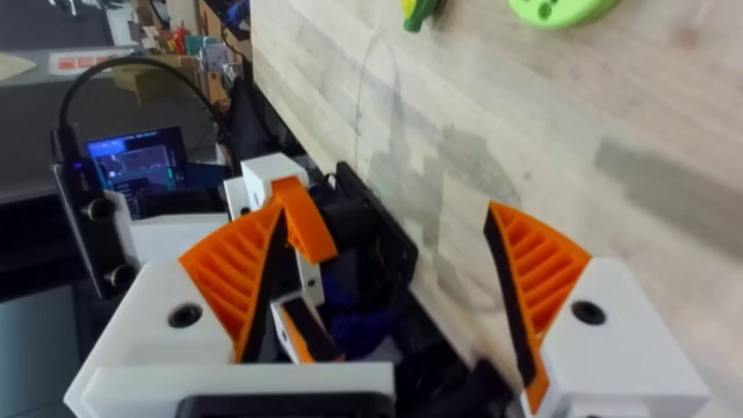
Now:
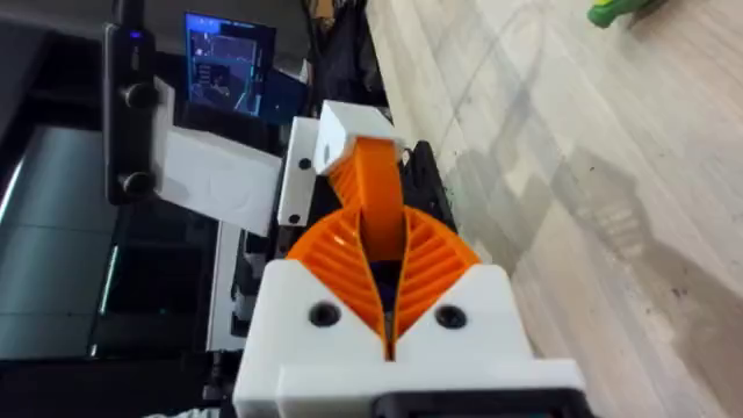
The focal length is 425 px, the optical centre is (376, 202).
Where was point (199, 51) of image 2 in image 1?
[112, 174]
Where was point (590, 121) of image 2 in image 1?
[439, 95]
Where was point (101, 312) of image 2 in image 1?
out of view
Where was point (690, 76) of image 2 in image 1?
[477, 43]
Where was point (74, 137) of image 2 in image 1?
[5, 311]
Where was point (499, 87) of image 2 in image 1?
[376, 98]
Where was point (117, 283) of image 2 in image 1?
out of view
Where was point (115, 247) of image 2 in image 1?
hidden
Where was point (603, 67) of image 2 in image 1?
[431, 57]
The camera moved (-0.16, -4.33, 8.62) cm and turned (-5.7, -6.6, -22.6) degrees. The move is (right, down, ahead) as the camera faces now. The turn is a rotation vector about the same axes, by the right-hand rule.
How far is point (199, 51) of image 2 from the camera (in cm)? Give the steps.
In image 1: (112, 174)
Lens distortion: small
Without the rotation = (112, 174) rotated by (5.7, 6.6, 22.6) degrees = (207, 48)
Disparity in x = 207 - 199 = 8 px, too small to triangulate
Depth: about 165.2 cm
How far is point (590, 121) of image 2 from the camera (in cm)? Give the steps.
In image 1: (439, 95)
Lens distortion: small
Without the rotation = (439, 95) rotated by (5.7, 6.6, 22.6) degrees = (539, 91)
Disparity in x = 539 - 590 = -51 px
Pixels from centre = 539 - 376 = 163 px
Depth = (focal length * move right - pixels from centre * move ahead) / disparity = (425 * (-0.16) - 163 * 8.62) / (-51) = (-68 - 1405.06) / (-51) = -1473.06 / (-51) = 28.9 cm
